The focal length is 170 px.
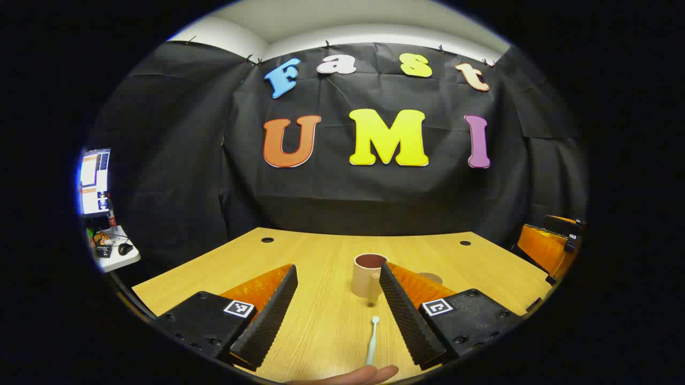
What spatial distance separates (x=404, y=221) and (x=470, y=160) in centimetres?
43.6

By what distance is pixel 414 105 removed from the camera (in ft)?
2.075

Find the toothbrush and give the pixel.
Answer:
(371,343)

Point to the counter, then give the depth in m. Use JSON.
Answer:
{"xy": [321, 251], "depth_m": 0.537}

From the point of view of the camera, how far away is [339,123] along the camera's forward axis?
716mm

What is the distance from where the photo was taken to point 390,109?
657 millimetres

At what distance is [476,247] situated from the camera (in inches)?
18.42

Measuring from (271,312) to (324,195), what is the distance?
64.0 cm

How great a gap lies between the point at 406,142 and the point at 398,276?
67.4 cm

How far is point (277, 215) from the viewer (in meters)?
0.735

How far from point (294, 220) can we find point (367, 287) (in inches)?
20.12

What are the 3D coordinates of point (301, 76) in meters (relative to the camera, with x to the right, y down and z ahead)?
(-0.228, -0.774, 0.732)

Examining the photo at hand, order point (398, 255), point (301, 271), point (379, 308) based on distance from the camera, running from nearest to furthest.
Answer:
point (379, 308) → point (301, 271) → point (398, 255)

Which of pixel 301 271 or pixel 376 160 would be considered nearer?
pixel 301 271

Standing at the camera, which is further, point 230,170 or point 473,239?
point 230,170

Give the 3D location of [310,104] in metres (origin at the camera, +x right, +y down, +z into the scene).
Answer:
(-0.154, -0.524, 0.734)

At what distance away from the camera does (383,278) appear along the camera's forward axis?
13.1 cm

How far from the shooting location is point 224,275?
32.4cm

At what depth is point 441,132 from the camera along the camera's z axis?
61.6 cm
